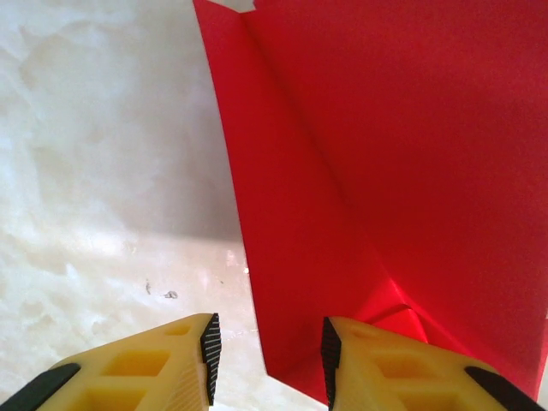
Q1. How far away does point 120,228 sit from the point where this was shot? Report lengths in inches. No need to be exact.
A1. The camera is 5 inches from point 120,228.

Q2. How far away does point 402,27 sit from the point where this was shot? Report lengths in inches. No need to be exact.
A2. The camera is 3 inches from point 402,27.

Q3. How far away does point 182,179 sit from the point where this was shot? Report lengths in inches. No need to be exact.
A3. The camera is 5 inches from point 182,179.

